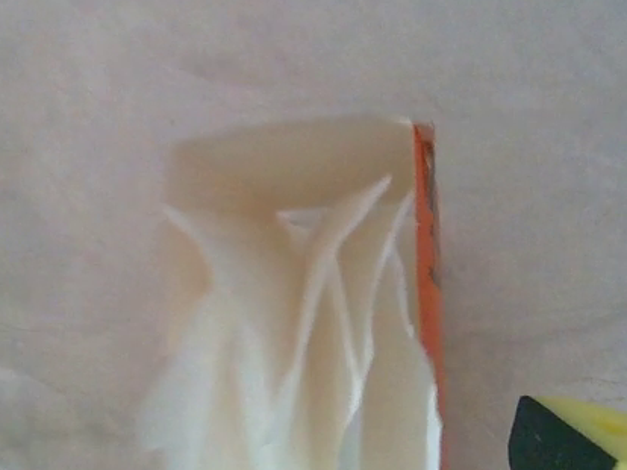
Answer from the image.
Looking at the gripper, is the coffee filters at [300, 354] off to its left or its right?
Right.
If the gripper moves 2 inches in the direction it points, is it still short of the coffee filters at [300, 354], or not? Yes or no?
No.
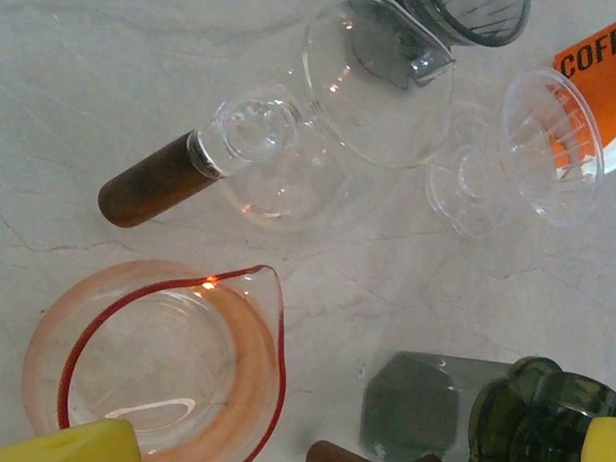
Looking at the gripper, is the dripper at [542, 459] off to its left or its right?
Right.
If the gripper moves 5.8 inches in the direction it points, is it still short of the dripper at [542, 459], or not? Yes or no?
No.
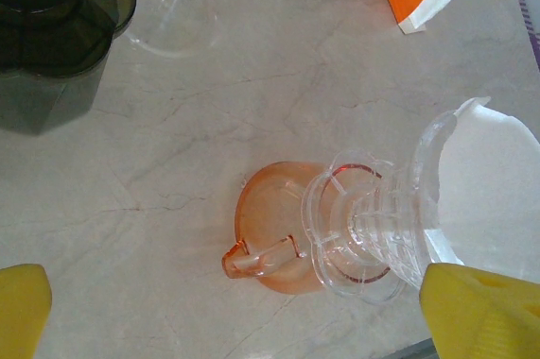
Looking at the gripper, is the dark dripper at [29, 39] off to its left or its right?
Left.
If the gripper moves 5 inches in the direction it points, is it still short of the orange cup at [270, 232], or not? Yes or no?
Yes.
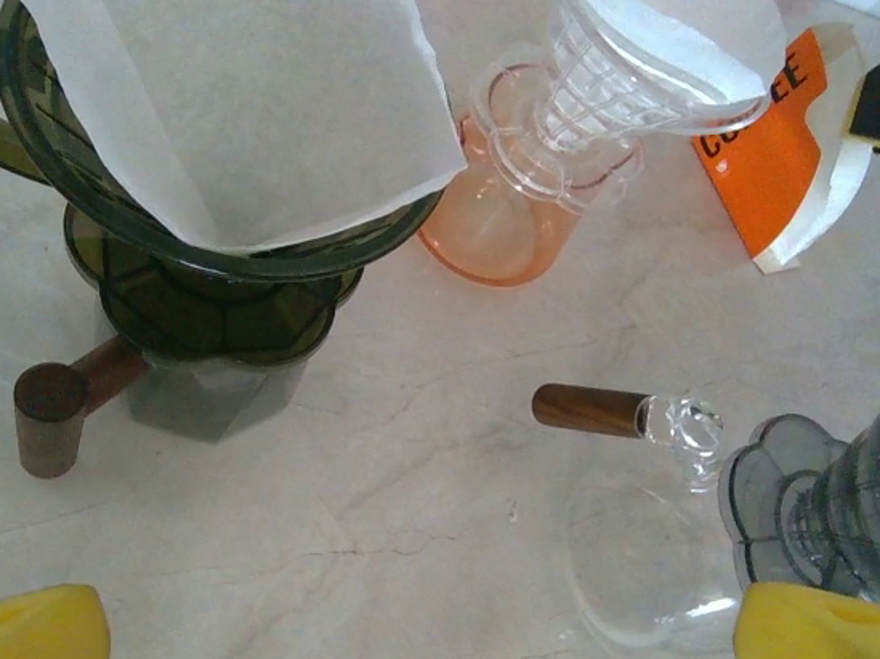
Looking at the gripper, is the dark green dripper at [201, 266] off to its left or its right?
Left.
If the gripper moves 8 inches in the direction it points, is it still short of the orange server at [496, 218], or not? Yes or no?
Yes.
